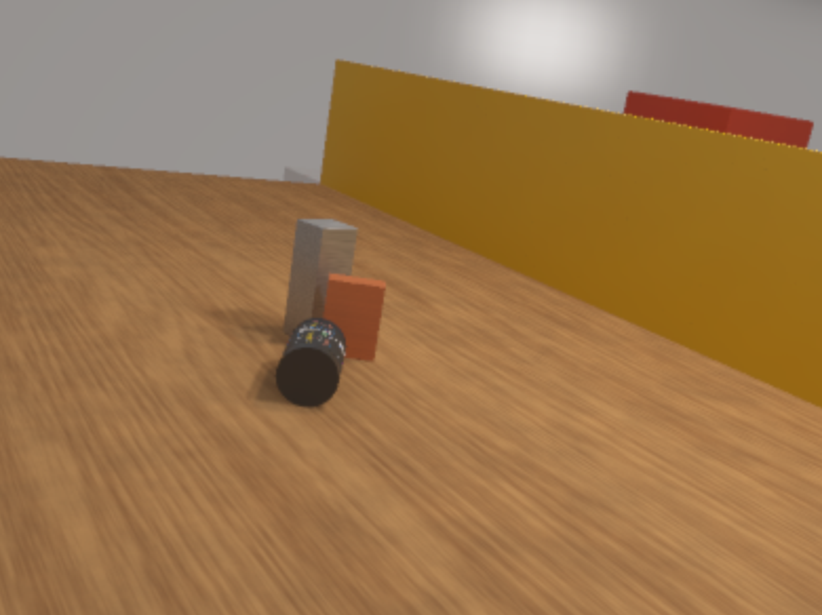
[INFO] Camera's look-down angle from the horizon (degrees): 14
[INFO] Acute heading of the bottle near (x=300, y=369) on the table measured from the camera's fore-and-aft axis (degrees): 2
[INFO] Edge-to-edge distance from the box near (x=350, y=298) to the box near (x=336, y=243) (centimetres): 0.9
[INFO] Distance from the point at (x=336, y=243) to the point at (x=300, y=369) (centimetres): 21.6
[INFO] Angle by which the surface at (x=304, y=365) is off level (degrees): 90
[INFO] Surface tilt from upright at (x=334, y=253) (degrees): 0
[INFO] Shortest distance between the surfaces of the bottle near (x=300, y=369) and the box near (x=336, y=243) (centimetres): 4.3
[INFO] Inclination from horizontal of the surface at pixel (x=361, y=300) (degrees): 90
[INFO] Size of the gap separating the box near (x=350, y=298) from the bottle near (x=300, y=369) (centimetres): 1.5
